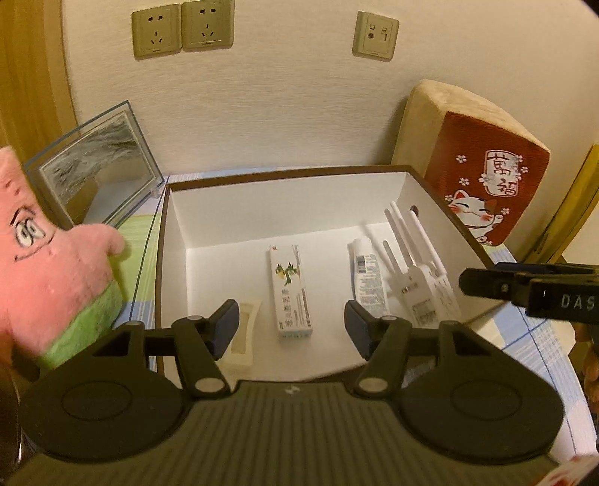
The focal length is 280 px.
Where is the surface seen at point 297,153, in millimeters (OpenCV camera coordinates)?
(11, -170, 543)

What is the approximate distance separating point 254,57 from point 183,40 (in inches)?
4.86

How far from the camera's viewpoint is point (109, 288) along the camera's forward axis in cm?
25.5

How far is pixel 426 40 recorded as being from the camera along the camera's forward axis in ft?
1.302

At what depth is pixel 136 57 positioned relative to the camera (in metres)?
0.333

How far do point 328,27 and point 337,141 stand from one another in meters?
0.234

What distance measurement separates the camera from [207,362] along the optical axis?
0.231 feet

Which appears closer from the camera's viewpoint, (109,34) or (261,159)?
(109,34)

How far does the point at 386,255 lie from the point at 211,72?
0.410 meters

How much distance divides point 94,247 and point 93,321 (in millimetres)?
84

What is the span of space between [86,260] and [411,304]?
37.4 centimetres

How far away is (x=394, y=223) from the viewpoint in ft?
1.158

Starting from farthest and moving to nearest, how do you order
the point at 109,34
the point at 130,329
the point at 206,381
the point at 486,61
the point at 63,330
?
the point at 486,61 > the point at 109,34 > the point at 63,330 > the point at 130,329 > the point at 206,381

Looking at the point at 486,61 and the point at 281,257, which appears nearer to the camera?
the point at 281,257

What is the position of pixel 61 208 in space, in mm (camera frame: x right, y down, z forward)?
(-323, -41, 290)

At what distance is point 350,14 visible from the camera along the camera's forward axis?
357 millimetres

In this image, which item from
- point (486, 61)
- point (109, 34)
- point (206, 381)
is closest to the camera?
point (206, 381)

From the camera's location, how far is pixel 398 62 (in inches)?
16.99

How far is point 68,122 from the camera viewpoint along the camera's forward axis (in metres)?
0.335

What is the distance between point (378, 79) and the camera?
1.489ft

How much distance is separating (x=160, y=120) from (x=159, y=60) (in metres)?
0.112

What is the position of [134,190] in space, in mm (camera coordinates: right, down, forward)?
(-268, -80, 418)

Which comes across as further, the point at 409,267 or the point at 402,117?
the point at 402,117
